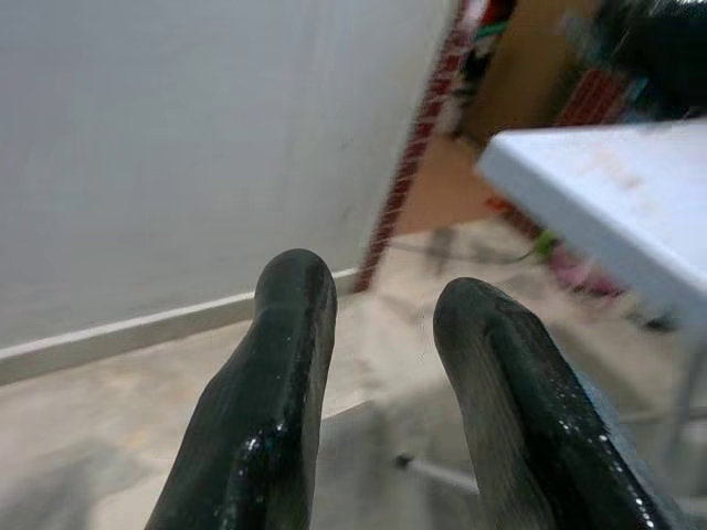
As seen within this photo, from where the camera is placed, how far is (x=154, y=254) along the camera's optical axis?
0.85 m

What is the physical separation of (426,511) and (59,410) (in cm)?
73.0

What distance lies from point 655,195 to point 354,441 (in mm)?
740

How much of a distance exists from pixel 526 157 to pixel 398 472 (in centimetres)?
72.1

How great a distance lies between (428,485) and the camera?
0.93 metres

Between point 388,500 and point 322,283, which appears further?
point 388,500

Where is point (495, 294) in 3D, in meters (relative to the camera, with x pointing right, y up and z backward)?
(0.029, -0.005, -0.093)

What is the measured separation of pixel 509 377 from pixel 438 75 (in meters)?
0.98

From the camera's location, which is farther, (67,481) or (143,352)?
(143,352)

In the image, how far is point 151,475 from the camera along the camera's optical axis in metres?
0.81

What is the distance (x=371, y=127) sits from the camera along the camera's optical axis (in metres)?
0.95

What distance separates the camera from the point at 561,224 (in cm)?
46.0

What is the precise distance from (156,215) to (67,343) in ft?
1.02

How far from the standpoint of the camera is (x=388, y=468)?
933 millimetres

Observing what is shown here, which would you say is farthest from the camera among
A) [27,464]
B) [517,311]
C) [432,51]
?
[432,51]

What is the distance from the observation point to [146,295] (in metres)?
0.90

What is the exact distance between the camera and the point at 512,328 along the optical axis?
7.3 cm

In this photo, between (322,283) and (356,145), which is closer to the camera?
(322,283)

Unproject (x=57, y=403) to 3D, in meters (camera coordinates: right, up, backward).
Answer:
(-0.559, -0.251, -0.837)

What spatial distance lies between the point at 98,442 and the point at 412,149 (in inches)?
34.46

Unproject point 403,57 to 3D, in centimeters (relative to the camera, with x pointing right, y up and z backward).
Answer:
(9.3, 41.7, -87.7)

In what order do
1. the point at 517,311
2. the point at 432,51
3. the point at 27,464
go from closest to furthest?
the point at 517,311
the point at 27,464
the point at 432,51

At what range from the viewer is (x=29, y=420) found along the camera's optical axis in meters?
0.81
